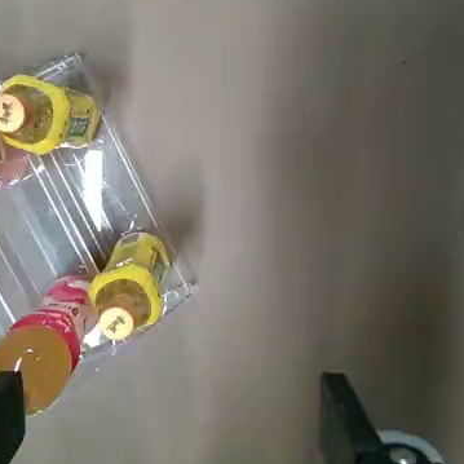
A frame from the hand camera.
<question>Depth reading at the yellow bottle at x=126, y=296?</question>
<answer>0.435 meters.</answer>
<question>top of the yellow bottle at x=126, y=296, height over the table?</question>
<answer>Its top is 0.219 meters up.</answer>
